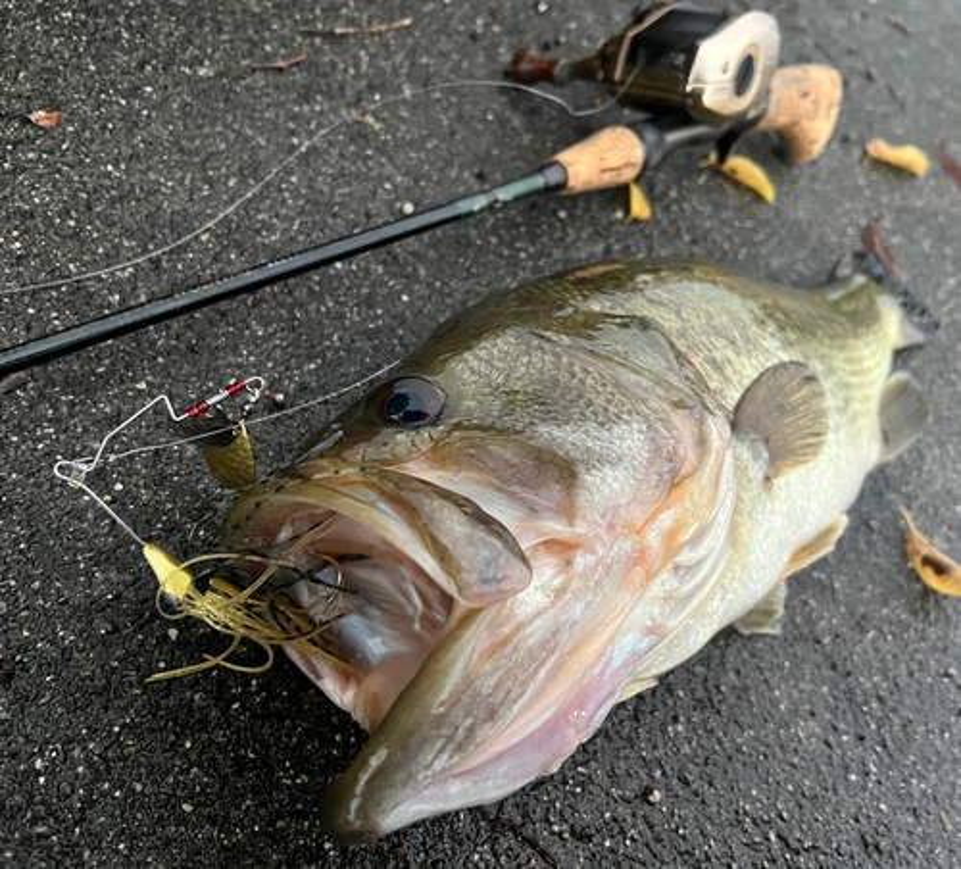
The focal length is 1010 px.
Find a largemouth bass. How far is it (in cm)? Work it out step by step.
Pixel: (569, 514)
Endpoints: (316, 681), (887, 295)
Size in pixels = √((887 − 316)² + (681 − 295)²) = 689 px
Real size ≈ 26.0 cm
Distance from the camera = focal length × real size / size in pixels = 1010 × 26.0 / 689 = 38.1 cm
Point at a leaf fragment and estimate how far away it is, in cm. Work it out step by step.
Pixel: (360, 29)
Endpoints: (300, 31), (412, 22)
Size in pixels = √((412 − 300)² + (31 − 22)²) = 112 px
Real size ≈ 6.5 cm
Distance from the camera = focal length × real size / size in pixels = 1010 × 6.5 / 112 = 58.6 cm
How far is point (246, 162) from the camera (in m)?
0.544
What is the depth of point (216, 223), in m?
0.528
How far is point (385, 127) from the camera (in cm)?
58.1
